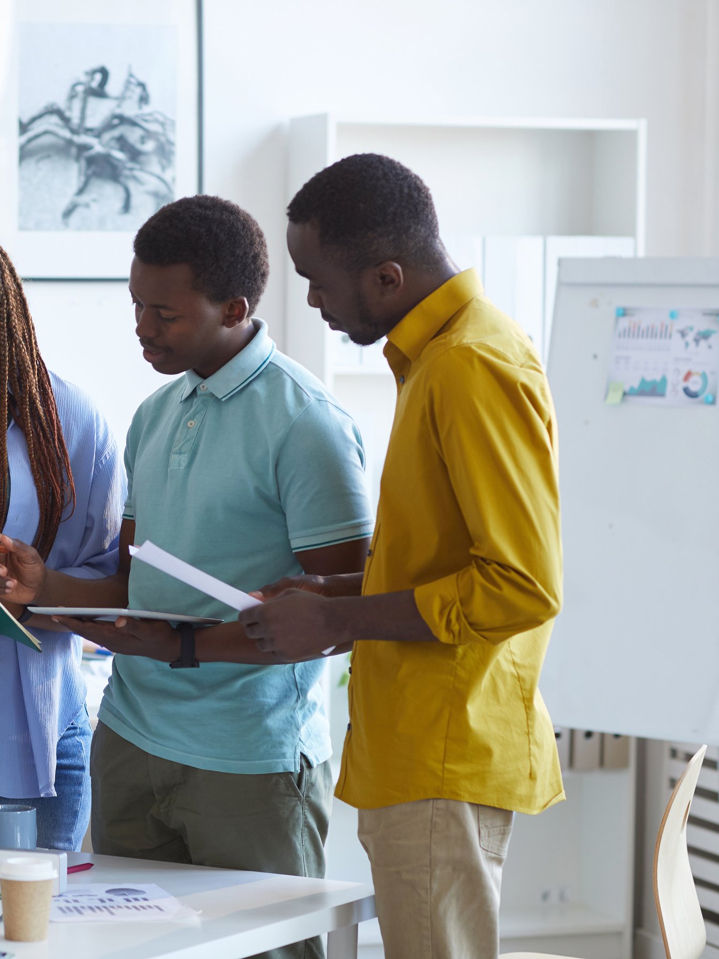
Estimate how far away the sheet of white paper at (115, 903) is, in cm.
399.7
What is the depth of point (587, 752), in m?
6.80
